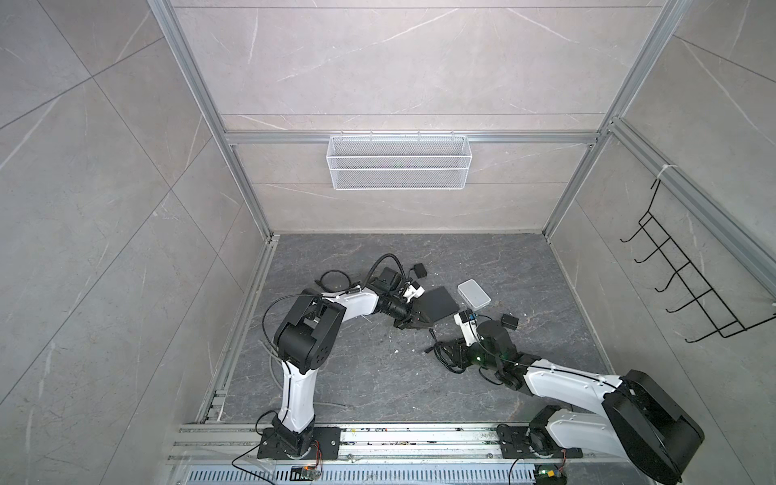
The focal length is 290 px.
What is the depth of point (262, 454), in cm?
73.1
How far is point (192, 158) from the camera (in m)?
0.820
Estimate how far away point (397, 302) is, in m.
0.840
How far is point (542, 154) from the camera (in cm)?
101.0
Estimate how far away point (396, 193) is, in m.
1.124
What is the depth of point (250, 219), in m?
1.161
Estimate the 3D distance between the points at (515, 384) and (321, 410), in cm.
51.3
